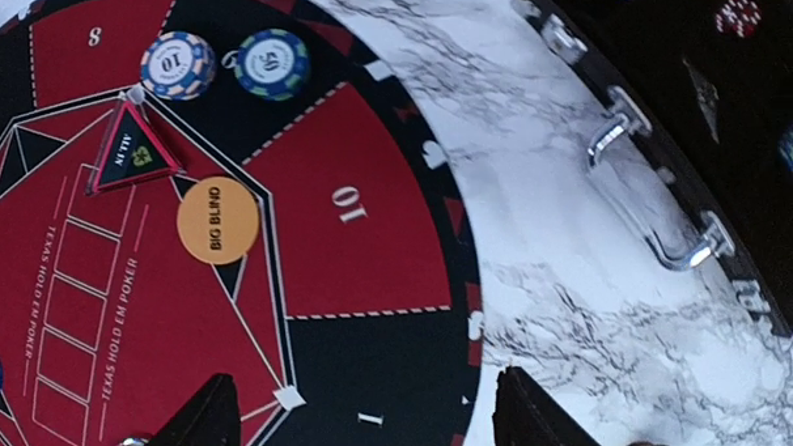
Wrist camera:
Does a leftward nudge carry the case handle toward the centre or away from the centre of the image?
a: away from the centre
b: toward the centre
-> b
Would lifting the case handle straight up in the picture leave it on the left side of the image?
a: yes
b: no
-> b
